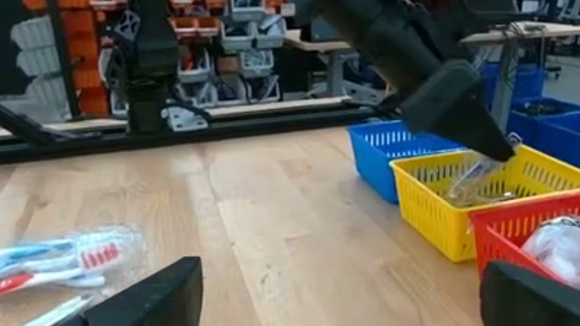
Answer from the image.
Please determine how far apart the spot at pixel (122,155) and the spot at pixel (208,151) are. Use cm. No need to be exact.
11
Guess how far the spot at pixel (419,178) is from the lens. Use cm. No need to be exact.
45
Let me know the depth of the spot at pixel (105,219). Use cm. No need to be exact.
46
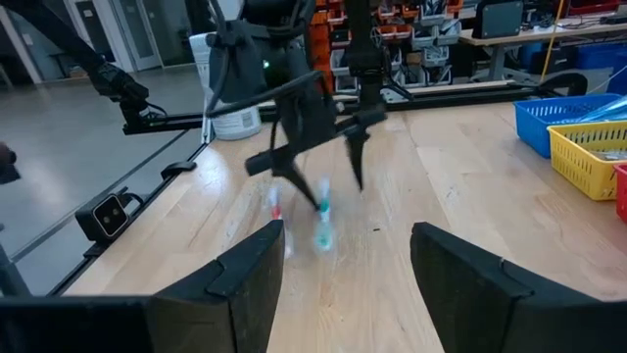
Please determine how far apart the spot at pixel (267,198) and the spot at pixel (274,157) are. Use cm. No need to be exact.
9
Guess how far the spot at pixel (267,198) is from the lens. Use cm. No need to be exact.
45
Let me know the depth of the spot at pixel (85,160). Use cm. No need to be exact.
282
